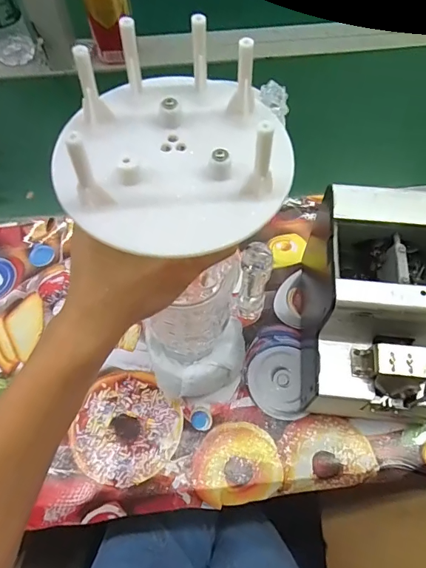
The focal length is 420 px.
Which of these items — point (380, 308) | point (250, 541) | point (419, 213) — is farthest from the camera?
point (250, 541)

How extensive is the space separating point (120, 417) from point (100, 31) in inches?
22.41

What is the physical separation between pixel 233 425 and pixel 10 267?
33.1 cm

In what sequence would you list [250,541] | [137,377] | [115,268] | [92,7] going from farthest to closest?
[92,7], [250,541], [137,377], [115,268]

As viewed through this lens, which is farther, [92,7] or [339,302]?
[92,7]

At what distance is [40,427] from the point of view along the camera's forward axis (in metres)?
0.23

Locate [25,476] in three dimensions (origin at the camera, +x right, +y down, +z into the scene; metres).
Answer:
(-0.107, 0.110, 0.241)

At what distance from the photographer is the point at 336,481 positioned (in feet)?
1.34

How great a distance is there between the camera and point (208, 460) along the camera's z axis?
41.1 centimetres

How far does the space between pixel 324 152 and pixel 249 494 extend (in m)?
0.46

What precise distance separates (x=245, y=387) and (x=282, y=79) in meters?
0.48

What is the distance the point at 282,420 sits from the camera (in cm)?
42.9

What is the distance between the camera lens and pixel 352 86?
0.63 meters

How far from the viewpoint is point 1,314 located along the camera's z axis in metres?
0.49

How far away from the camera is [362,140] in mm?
602

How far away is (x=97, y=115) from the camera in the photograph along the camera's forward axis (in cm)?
19.6

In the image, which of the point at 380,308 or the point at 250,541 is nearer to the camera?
the point at 380,308

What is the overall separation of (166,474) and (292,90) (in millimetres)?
547

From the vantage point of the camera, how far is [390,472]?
413mm

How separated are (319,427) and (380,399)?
0.08 meters

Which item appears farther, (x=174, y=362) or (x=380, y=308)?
(x=174, y=362)

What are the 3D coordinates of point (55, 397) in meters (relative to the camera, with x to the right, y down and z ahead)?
(-0.086, 0.062, 0.230)

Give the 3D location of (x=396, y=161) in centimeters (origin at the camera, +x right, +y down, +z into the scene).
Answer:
(25.3, -16.9, 58.4)
